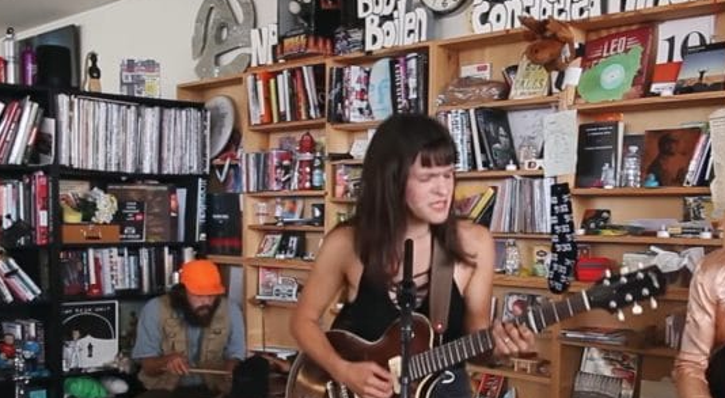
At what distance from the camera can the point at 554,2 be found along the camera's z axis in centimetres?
361

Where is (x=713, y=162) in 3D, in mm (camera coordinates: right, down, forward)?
(1222, -124, 3089)

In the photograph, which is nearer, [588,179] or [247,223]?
[588,179]

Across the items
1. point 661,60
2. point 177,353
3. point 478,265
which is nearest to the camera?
point 478,265

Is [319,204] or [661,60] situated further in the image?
[319,204]

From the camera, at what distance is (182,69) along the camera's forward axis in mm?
5577

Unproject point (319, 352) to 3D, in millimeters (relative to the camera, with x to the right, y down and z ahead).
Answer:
(-106, 378, 2122)

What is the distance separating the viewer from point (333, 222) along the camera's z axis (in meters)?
4.32

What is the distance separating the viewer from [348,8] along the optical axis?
4415mm

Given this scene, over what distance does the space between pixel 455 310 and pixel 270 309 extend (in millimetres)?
2766

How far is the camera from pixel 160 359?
4.18 meters

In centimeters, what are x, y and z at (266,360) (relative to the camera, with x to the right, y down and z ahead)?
(-45, 76, 407)

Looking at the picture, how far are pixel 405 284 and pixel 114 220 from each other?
125 inches

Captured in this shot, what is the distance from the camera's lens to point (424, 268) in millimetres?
2123

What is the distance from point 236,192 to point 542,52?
209cm

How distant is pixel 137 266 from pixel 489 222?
6.86ft

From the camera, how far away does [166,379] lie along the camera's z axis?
417 cm

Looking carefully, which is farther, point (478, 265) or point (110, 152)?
point (110, 152)

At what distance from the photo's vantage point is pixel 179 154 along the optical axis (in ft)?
16.4

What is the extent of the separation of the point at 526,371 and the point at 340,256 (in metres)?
1.68

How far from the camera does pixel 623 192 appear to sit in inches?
130

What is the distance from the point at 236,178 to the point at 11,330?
4.81ft

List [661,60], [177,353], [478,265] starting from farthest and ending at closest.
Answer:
[177,353]
[661,60]
[478,265]
